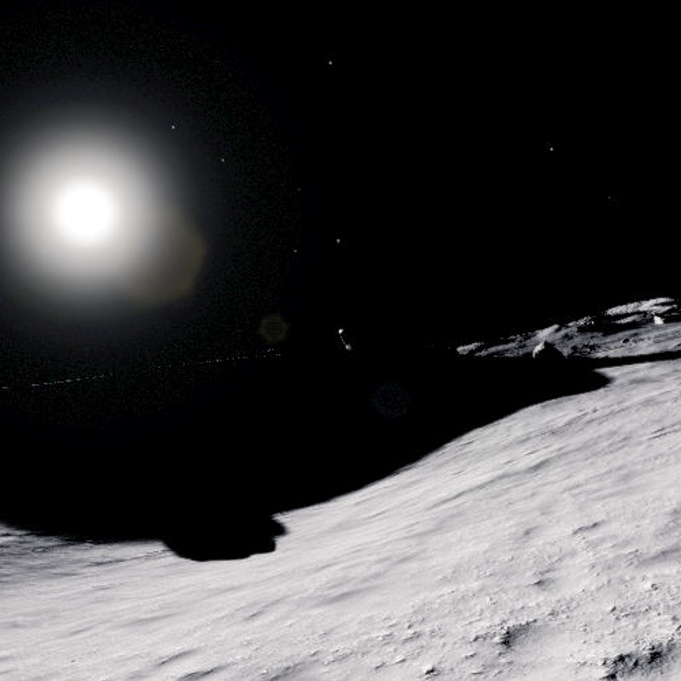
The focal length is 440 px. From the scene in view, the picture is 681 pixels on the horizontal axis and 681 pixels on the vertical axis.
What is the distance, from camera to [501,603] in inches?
182

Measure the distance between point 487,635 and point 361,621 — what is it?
1.72 m

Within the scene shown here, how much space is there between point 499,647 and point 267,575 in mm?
7639

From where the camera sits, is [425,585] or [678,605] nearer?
[678,605]

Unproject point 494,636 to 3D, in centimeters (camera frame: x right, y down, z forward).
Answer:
(138, 269, 387)

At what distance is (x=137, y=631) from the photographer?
7.13 m

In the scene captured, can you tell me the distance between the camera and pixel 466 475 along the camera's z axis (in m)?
18.9

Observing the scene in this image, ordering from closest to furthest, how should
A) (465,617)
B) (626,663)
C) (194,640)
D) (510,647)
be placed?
1. (626,663)
2. (510,647)
3. (465,617)
4. (194,640)

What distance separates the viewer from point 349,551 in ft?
33.6

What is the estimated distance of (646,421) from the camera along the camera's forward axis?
669 inches

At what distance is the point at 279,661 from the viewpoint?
4365mm

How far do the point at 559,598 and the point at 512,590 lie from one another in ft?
2.12

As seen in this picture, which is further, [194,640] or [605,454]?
[605,454]

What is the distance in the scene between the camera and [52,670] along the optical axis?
5.78 m

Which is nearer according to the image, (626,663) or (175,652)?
(626,663)

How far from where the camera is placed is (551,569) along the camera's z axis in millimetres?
5321

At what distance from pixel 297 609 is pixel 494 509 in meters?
6.29

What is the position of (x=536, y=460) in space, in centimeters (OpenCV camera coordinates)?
(750, 471, 1691)

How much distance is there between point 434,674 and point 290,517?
18.4 meters

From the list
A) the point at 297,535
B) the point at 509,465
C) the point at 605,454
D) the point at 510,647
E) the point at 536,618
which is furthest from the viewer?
the point at 509,465

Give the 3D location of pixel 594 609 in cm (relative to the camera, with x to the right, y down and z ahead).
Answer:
(231, 248, 398)

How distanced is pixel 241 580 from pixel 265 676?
653 centimetres

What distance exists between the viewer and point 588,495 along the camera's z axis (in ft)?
29.8
